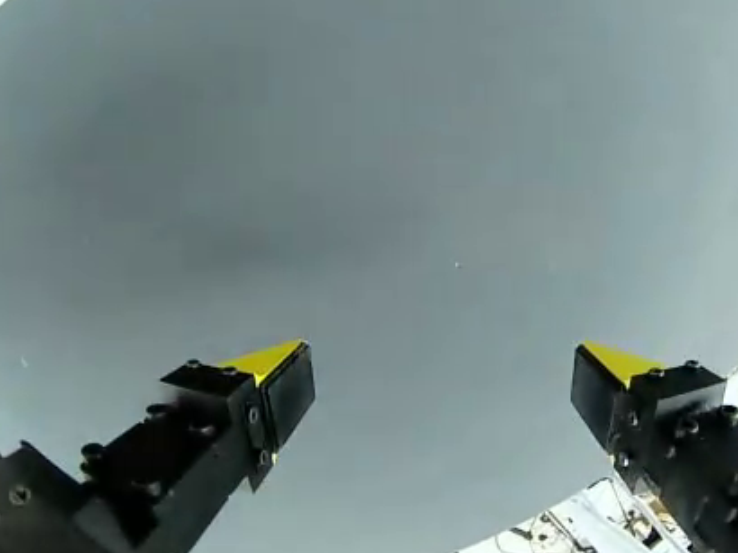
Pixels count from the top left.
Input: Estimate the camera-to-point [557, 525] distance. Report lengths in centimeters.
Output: 90.2
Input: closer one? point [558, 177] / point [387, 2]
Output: point [387, 2]
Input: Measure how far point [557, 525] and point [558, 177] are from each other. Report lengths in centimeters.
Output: 117.1
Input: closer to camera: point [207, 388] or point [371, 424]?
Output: point [207, 388]
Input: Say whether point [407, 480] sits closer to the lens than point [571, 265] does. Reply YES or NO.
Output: NO
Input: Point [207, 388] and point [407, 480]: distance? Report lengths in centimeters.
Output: 30.1
